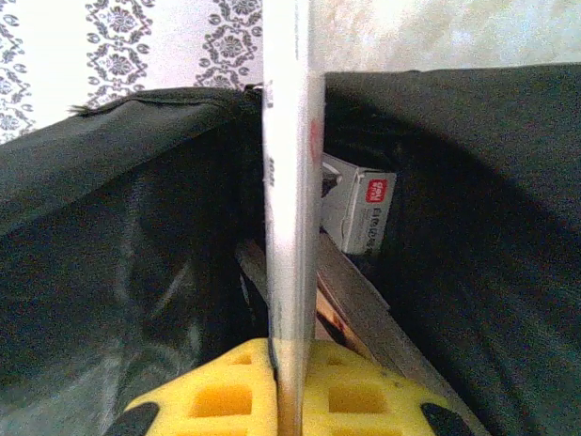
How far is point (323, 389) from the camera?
0.067 m

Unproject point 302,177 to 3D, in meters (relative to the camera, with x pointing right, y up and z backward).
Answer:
(0.002, 0.007, -0.063)

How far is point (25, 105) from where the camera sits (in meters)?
0.485

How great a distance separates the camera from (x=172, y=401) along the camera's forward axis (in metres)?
0.064

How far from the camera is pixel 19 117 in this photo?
49.8 centimetres

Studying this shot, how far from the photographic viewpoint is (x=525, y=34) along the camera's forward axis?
21.1cm

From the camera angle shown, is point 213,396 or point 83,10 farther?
point 83,10

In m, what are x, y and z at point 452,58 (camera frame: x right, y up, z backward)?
(0.112, 0.110, -0.255)

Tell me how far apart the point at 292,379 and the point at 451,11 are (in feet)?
0.918

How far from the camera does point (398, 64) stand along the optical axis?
0.993ft

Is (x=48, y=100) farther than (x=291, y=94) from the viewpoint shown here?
Yes

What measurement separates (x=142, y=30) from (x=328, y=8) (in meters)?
0.222

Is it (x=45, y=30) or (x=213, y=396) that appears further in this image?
(x=45, y=30)

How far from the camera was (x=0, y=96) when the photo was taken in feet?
1.532

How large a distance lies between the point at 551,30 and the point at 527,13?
0.066 feet

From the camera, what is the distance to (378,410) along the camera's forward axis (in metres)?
0.069

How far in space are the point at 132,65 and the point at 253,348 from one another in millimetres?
491
